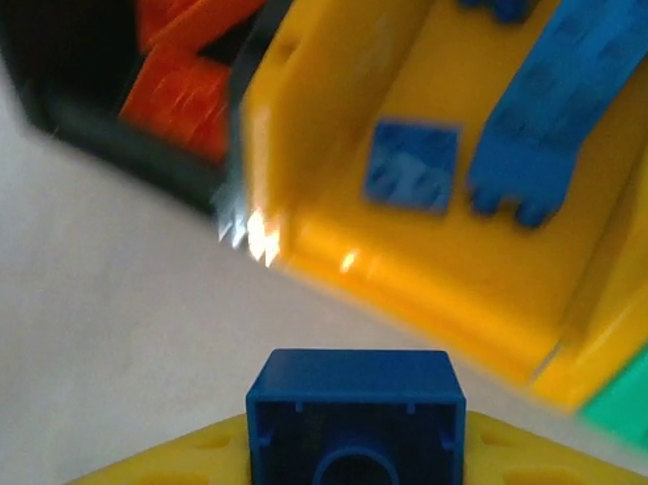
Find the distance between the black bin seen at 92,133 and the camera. ~20.6 cm.
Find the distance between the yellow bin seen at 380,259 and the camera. ~16.1 cm.
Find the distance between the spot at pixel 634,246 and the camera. ~13.8 cm.
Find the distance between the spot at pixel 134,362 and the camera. ~23.2 cm.
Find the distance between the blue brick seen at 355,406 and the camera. ~7.7 cm.
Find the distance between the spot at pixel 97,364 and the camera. ~23.7 cm.
